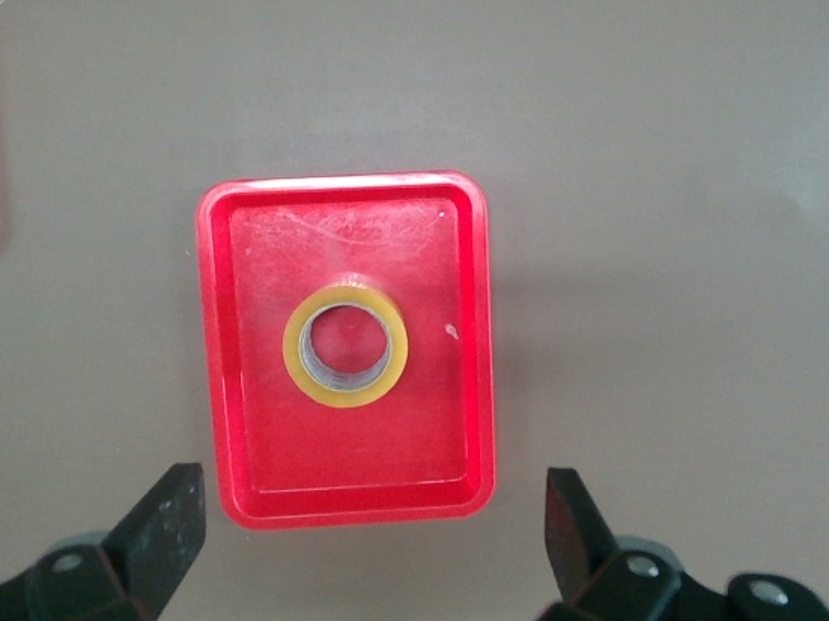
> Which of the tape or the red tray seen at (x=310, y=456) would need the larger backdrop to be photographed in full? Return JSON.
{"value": "the red tray"}
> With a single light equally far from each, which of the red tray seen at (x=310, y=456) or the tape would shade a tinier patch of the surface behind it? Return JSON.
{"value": "the tape"}
